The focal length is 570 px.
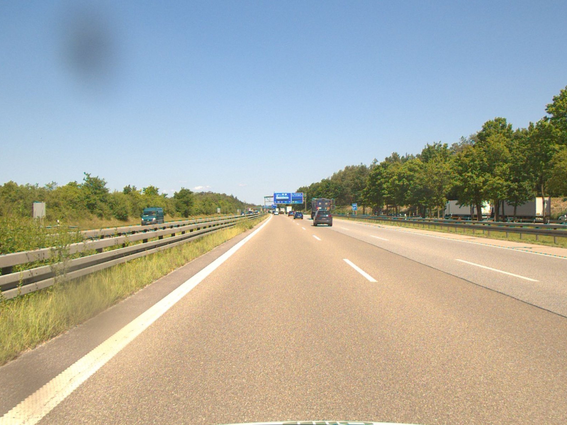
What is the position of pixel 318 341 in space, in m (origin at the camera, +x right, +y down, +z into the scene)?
(0.41, 1.43, 6.63)

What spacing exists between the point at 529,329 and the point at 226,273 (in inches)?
307

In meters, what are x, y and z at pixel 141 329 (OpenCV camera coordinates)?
(-1.80, 1.42, 7.31)

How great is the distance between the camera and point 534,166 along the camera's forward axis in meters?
50.7

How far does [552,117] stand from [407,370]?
4850 centimetres

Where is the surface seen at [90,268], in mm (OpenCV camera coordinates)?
(-3434, 953, 10305)

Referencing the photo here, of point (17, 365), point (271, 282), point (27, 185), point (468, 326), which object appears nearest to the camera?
point (17, 365)

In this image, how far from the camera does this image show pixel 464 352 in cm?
620

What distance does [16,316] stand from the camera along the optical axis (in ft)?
21.5

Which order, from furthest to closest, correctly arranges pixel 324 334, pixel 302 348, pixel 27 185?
pixel 27 185
pixel 324 334
pixel 302 348

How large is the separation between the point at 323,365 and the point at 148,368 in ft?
5.59

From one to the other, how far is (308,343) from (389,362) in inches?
45.4

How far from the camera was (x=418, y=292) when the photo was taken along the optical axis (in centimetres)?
1071

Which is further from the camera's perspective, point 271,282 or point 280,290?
point 271,282

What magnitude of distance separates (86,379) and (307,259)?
13.0 m

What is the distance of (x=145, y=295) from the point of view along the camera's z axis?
33.2 feet

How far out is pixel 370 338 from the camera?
682cm

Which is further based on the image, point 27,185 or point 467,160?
point 27,185

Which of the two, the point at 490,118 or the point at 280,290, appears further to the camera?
the point at 490,118

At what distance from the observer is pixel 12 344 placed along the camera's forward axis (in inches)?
234

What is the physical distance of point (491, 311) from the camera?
8624mm

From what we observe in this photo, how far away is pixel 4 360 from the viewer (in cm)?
562

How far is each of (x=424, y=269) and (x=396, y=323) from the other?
24.0ft
